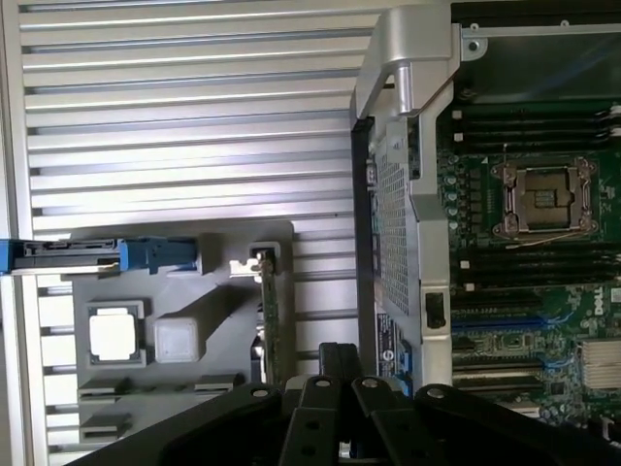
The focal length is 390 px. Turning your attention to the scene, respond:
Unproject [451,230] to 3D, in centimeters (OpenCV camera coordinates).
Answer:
(13.1, -0.6, 35.7)

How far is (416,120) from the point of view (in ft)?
0.73

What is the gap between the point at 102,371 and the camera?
372 mm

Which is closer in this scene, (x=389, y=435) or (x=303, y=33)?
(x=389, y=435)

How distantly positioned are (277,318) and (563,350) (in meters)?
0.27

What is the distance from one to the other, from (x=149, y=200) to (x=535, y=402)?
41.9 cm

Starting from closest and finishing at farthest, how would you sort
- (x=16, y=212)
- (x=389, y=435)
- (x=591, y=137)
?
1. (x=389, y=435)
2. (x=591, y=137)
3. (x=16, y=212)

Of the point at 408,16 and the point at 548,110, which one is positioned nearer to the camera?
the point at 408,16

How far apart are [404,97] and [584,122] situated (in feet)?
0.81

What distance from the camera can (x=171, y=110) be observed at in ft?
1.24

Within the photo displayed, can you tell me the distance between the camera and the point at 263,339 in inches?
11.77

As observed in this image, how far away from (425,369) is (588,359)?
0.826ft

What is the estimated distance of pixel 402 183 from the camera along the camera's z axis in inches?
9.40

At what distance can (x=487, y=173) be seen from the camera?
1.168 ft

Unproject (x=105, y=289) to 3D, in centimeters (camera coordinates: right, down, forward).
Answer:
(-20.0, 5.1, 37.1)

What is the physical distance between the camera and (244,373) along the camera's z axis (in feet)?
1.23

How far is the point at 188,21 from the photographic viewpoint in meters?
0.38

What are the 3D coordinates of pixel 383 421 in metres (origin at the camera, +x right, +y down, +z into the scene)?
(0.017, 0.043, 0.090)

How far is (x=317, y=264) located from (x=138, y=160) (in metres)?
0.20

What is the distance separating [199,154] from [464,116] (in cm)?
25.5

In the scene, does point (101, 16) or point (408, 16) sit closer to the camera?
point (408, 16)

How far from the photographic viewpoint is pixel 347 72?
0.38 meters

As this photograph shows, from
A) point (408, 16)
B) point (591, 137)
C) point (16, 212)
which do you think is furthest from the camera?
point (16, 212)
